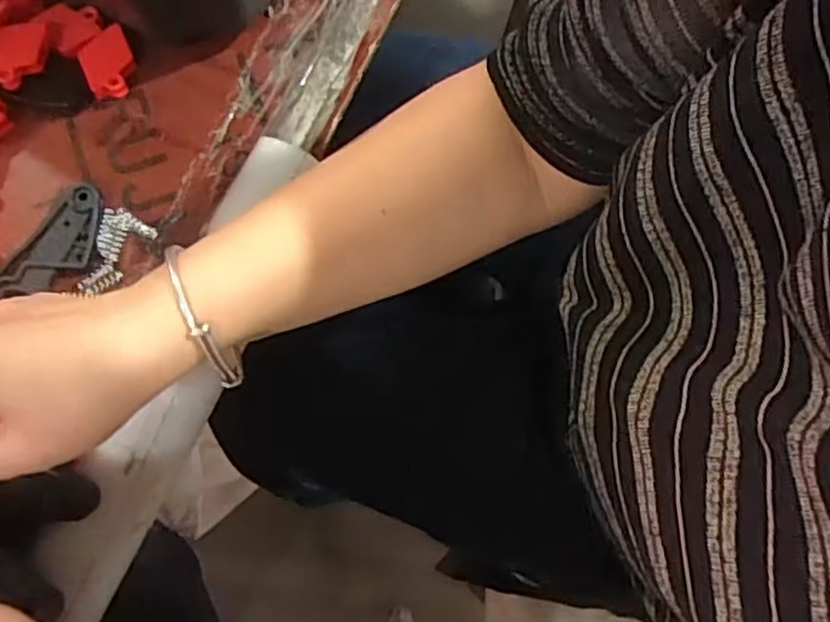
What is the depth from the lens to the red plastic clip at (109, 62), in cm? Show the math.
Edges: (96, 34), (122, 98)
Physical size across the view ≈ 4.1 cm
Apparent size = √((122 − 96)² + (98 − 34)²) = 69 px
Focal length ≈ 700 px
Distance from the camera = focal length × physical size ÷ apparent size = 700 × 4.1 ÷ 69 = 41.6 cm
